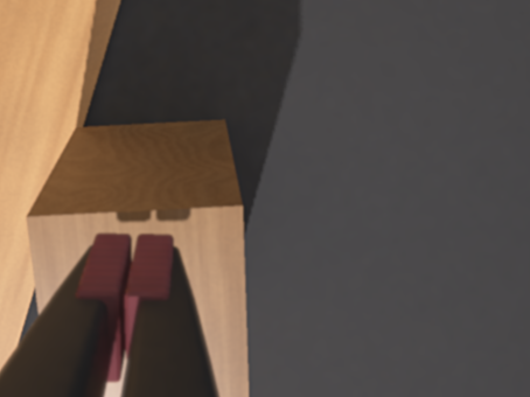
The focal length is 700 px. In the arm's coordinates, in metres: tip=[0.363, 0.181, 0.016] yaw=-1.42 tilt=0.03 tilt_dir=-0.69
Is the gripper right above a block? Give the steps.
Block: pixel (154, 197)
Where the gripper would land: (139, 246)
Error right in the picture ~ 0.002 m
Error up in the picture ~ 0.007 m
Picture right, in the arm's axes = (cos(yaw), sin(yaw)) = (cos(-1.42), sin(-1.42)) = (0.150, -0.989)
Picture up, in the arm's axes = (-sin(yaw), cos(yaw)) = (0.989, 0.150)
Move = error right * picture right + error up * picture up = 0.002 * (0.150, -0.989) + 0.007 * (0.989, 0.150) = (0.007, -0.001) m
Target = tip + move = (0.363, 0.181) + (0.007, -0.001) = (0.370, 0.180) m
Distance to move = sqrt(0.007**2 + (-0.001)**2) = 0.007 m
Lined up (within 0.02 m)? 0.007 < 0.02, so yes
